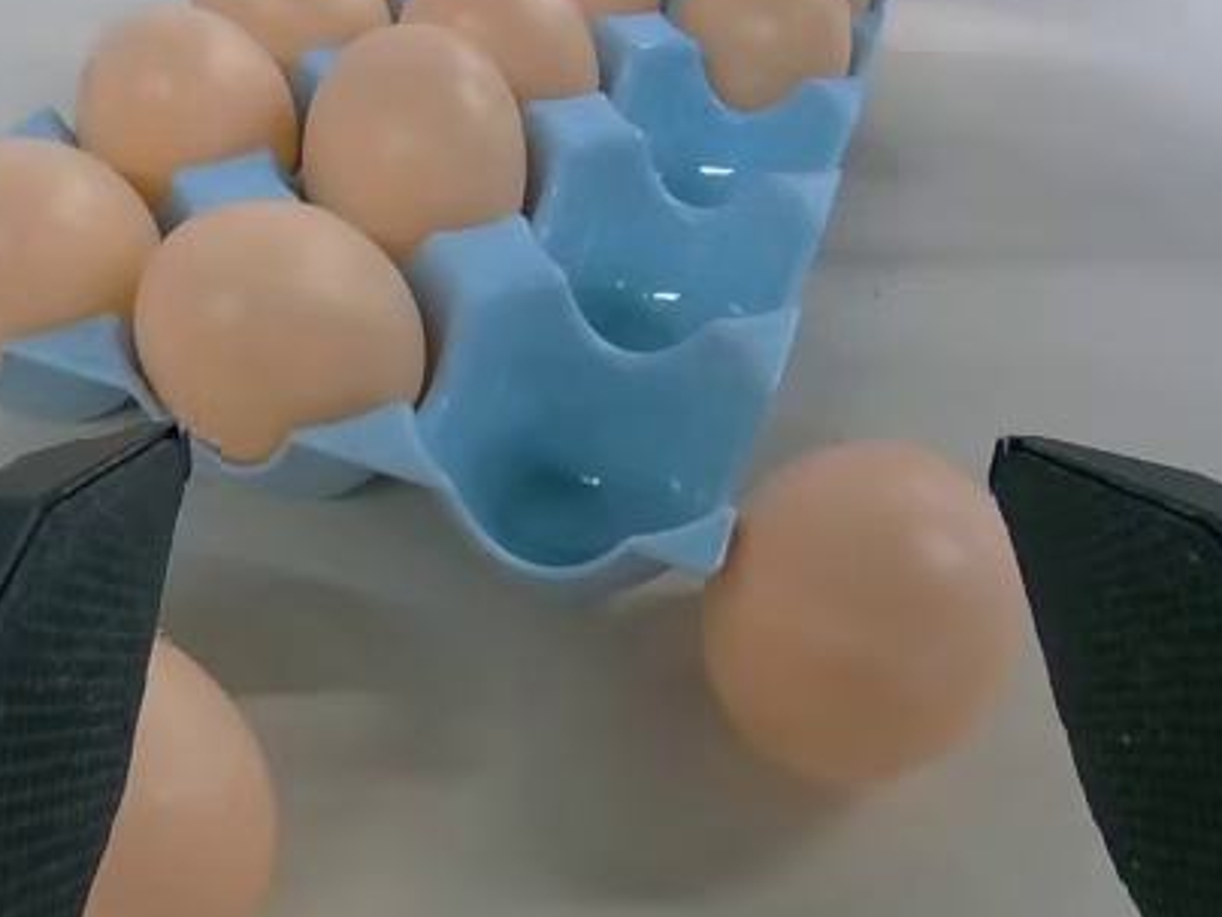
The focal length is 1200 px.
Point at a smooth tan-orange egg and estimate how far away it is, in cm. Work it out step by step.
Location: (279, 328)
Opposite edges: (147, 370), (397, 271)
Apparent size = √((397 - 147)² + (370 - 271)²) = 269 px
Real size ≈ 3.9 cm
Depth = focal length × real size / apparent size = 1200 × 3.9 / 269 = 17.4 cm
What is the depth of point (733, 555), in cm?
14.8
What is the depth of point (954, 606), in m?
0.141
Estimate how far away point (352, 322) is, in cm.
17.0
